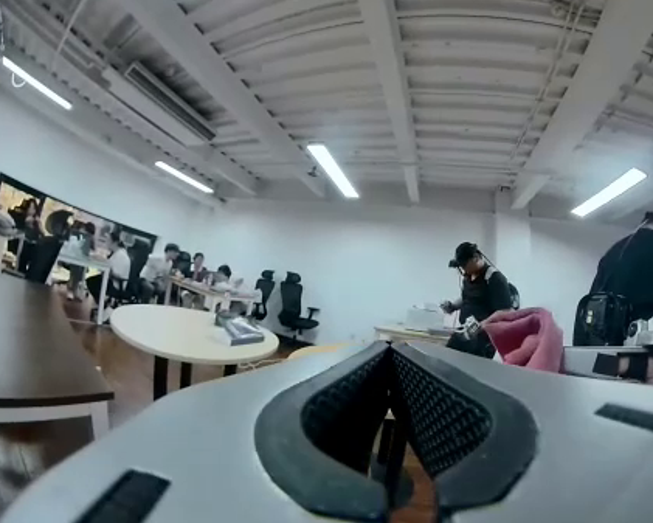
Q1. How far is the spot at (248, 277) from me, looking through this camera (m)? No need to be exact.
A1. Roughly 4.76 m.

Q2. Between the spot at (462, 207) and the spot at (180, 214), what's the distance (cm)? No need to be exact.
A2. Around 621 cm, point to point.

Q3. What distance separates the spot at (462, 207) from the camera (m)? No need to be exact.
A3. Looks like 3.25 m.

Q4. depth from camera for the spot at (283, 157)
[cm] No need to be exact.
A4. About 307 cm from the camera.

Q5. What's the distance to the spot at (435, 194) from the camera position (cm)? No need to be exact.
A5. About 346 cm from the camera.

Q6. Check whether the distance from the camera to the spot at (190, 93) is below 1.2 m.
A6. no

